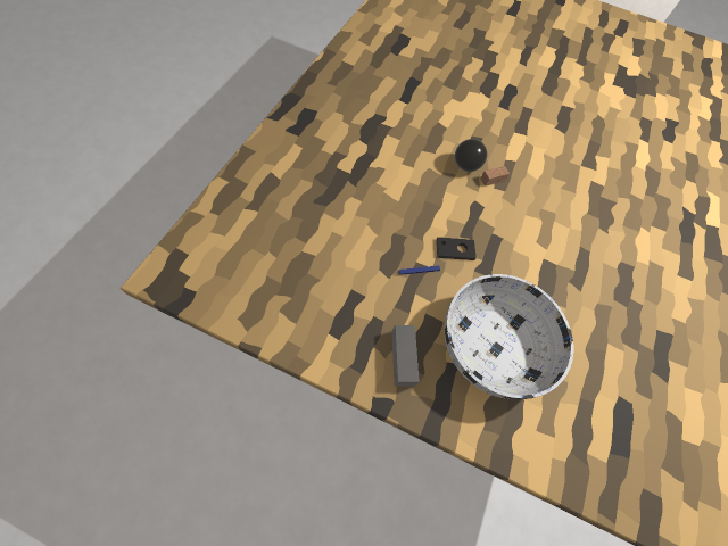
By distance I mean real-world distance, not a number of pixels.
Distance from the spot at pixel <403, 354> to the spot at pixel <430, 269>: 18.3 cm
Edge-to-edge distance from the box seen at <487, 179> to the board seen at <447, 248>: 14.7 cm
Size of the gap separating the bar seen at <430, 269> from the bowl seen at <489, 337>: 7.2 cm
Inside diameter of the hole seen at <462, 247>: 2.1 cm
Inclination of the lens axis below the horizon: 62 degrees
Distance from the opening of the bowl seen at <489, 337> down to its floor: 6.5 cm
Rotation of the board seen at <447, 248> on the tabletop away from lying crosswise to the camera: 2 degrees
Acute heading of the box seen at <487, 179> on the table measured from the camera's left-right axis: 21 degrees
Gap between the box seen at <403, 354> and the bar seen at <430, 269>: 10.8 cm
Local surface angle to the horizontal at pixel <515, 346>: 0 degrees
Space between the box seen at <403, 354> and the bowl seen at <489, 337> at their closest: 4.6 cm
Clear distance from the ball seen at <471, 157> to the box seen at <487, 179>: 1.0 cm
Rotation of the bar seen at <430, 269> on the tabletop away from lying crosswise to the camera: 9 degrees
